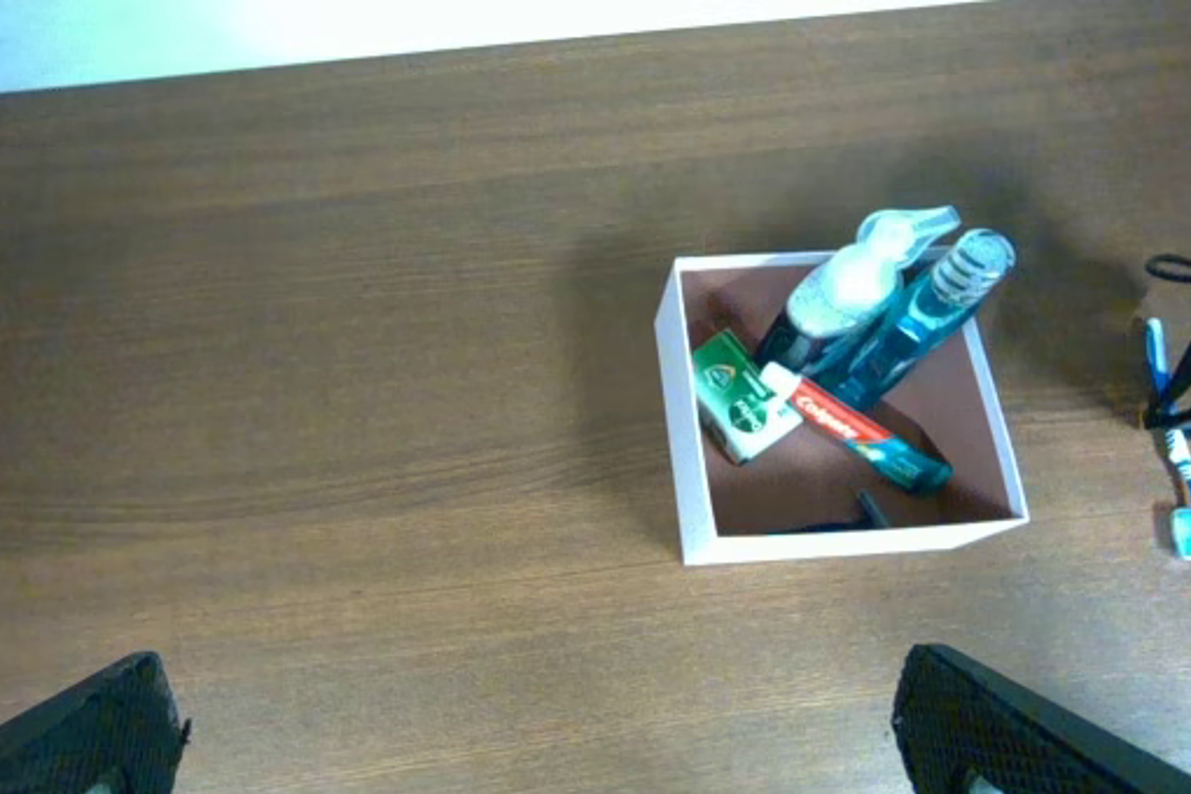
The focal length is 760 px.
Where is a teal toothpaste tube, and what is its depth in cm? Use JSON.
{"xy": [914, 470], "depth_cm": 52.7}
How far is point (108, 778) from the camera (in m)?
0.081
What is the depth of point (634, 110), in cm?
66.5
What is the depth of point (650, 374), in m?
0.580
